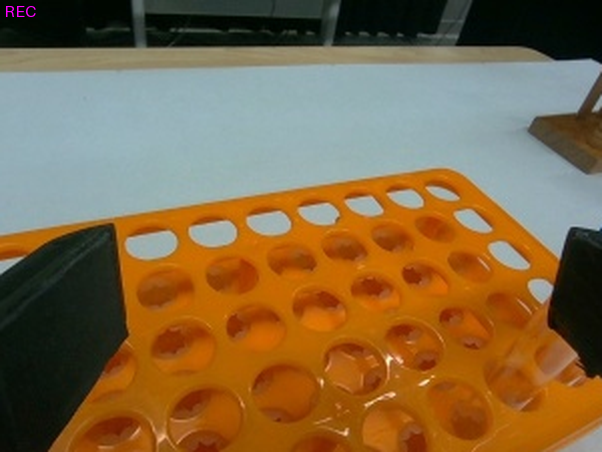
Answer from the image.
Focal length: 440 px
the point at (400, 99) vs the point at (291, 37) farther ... The point at (291, 37)
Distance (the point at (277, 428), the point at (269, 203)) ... 9.1 cm
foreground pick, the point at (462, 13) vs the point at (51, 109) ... The point at (51, 109)
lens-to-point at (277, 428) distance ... 11.3 cm
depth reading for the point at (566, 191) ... 32.3 cm
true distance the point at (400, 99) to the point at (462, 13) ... 261.2 cm
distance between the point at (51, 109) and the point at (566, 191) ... 37.4 cm
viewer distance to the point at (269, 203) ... 18.0 cm
